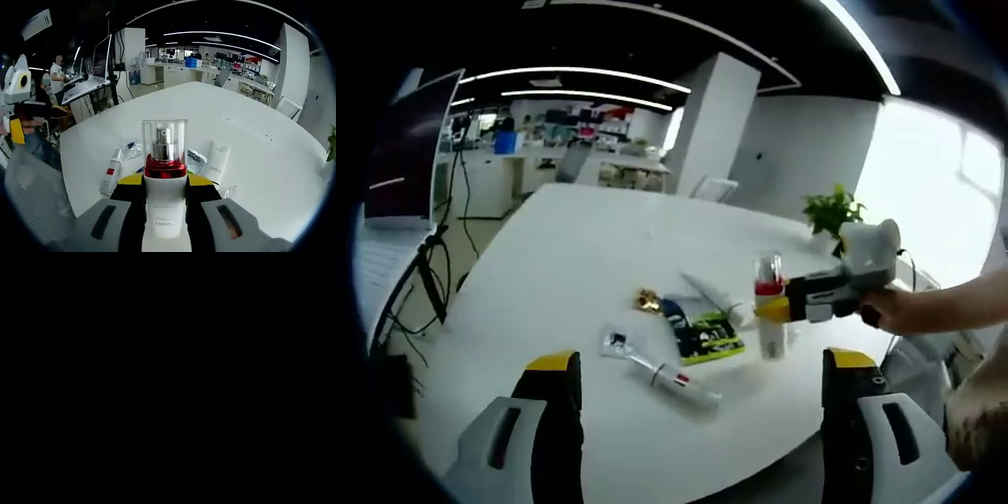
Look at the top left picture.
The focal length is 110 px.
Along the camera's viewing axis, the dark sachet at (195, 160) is 0.26 m out.
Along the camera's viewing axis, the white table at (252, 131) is 0.35 m out.
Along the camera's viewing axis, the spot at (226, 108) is 0.52 m out.
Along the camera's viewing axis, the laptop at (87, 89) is 0.40 m out.
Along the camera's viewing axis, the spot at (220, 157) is 0.24 m out.
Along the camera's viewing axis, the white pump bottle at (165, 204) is 0.08 m out.
